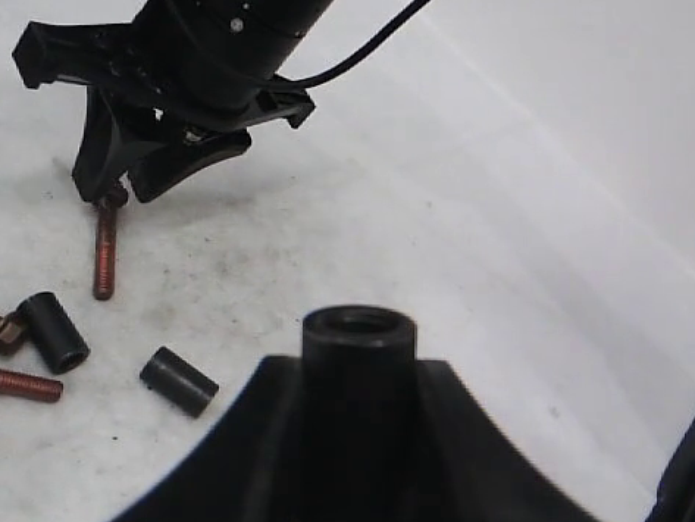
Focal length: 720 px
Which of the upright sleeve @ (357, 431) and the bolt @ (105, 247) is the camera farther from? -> The bolt sits farther back.
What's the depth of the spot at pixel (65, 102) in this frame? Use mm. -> Around 435mm.
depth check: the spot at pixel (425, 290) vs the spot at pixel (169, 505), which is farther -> The spot at pixel (425, 290) is further away.
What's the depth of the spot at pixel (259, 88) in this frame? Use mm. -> Approximately 334mm.
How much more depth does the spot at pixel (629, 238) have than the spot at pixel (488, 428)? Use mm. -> Looks like 618mm.
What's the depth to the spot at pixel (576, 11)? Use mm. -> Looks like 734mm.
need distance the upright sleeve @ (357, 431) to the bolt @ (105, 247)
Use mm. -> Looks like 289mm.
